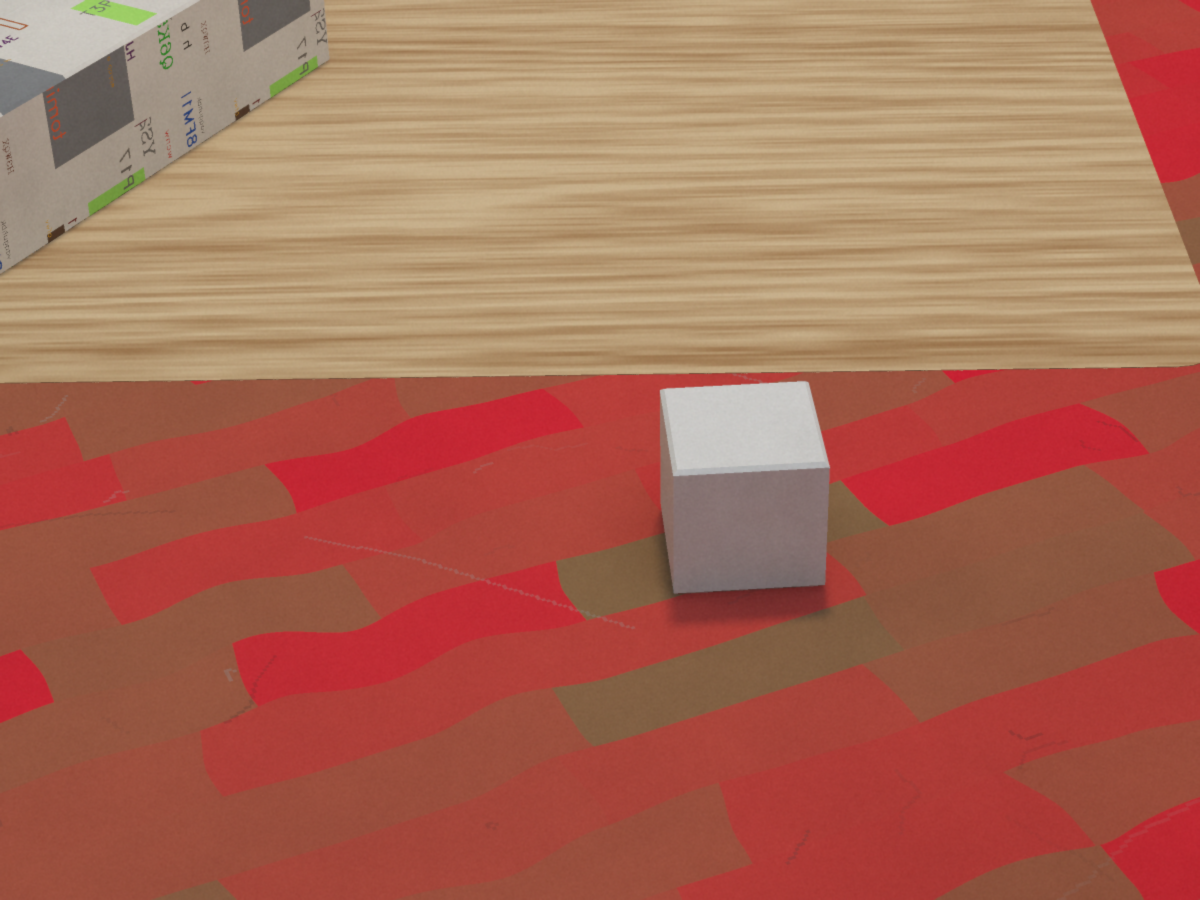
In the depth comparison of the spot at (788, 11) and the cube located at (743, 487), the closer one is the cube located at (743, 487).
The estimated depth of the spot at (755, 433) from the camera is 44.2 cm.
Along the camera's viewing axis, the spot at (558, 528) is 46.6 cm out.
